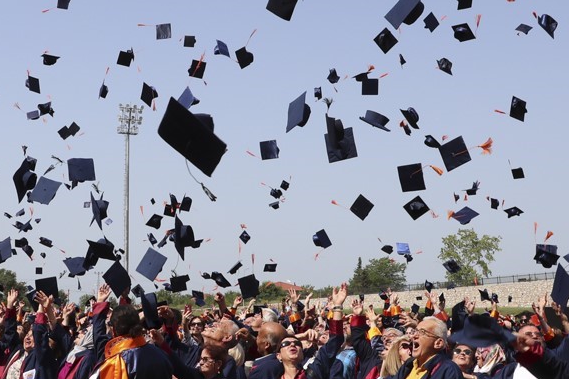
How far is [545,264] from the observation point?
54.5 ft

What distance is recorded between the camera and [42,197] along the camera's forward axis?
13.6m

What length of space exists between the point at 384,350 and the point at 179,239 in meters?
3.79

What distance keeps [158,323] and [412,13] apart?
6.70 metres

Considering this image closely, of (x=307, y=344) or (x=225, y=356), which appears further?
(x=307, y=344)

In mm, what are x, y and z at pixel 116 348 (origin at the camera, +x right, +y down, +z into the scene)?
(-1267, 1204, 7192)

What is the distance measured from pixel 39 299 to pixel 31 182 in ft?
13.4

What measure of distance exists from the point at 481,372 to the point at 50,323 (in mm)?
4427

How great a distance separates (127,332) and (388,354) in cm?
298

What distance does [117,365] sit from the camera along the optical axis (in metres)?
7.06

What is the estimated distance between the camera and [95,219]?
13138mm

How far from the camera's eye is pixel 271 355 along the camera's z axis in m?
7.68

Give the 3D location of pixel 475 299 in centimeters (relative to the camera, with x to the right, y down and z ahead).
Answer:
(795, 467, 4197)

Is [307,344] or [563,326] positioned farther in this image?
[307,344]

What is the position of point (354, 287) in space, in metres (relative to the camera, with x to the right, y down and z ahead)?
(4.71, 6.75, 67.24)

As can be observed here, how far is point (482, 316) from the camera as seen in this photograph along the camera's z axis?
27.5 feet

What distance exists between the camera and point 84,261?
1262 cm

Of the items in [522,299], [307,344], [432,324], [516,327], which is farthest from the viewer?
[522,299]

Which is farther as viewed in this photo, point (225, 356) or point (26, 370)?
point (26, 370)

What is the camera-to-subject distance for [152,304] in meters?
8.86

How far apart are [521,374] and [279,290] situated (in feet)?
87.4

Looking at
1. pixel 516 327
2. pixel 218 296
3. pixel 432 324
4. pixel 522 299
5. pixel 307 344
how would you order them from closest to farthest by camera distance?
pixel 432 324, pixel 516 327, pixel 307 344, pixel 218 296, pixel 522 299

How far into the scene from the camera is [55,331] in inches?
399
